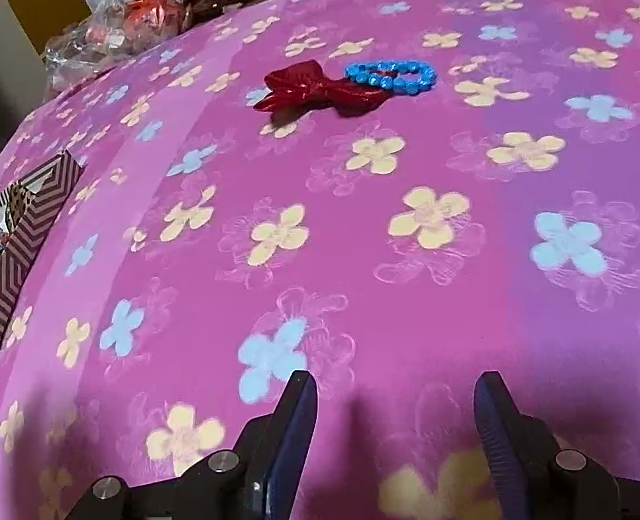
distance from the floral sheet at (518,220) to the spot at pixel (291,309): 11.8 centimetres
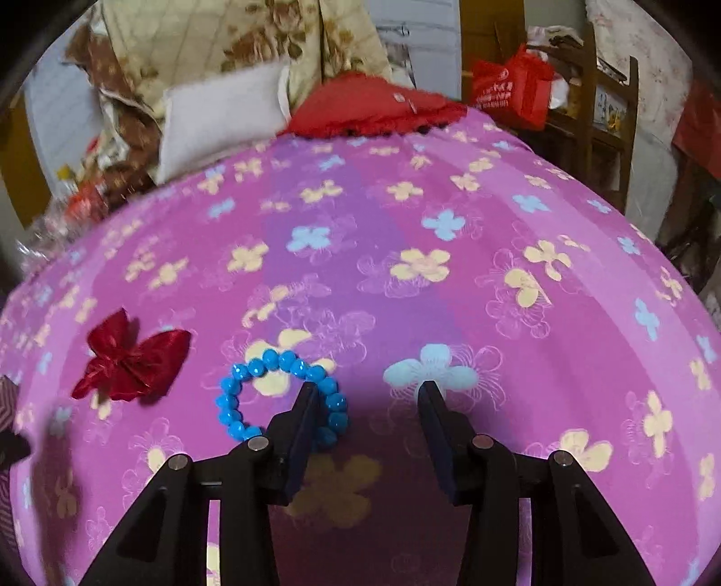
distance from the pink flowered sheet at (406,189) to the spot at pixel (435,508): 26.9 centimetres
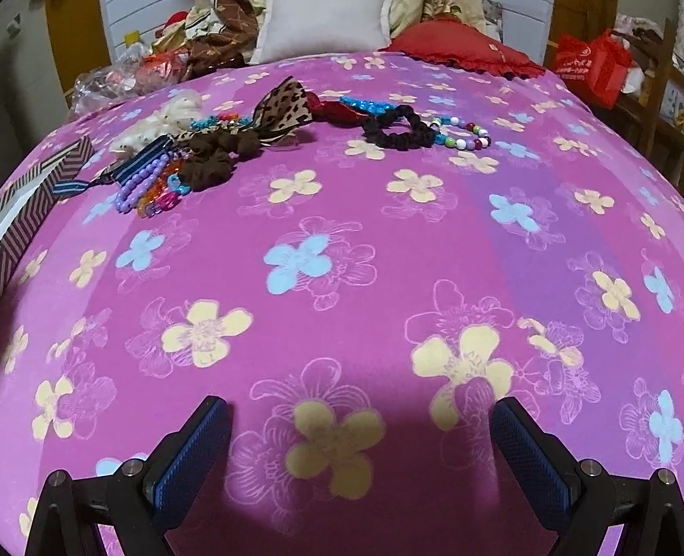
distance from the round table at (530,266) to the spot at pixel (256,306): 15.0 centimetres
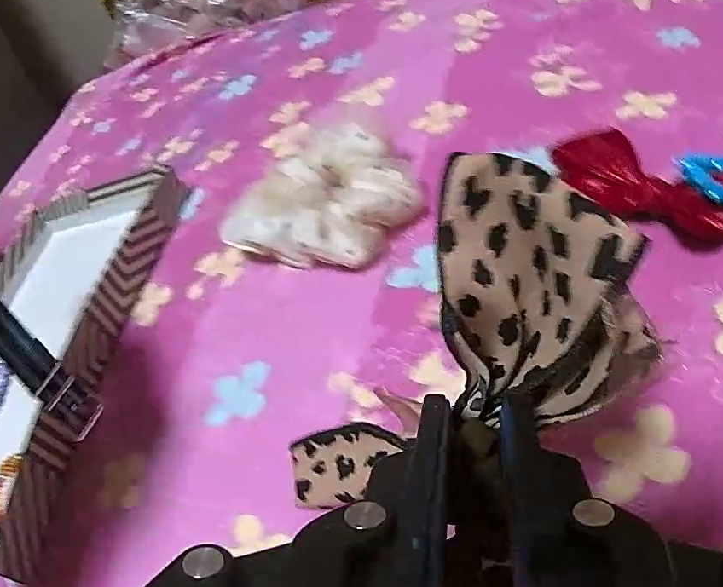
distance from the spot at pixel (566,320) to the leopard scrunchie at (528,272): 1.4 centimetres
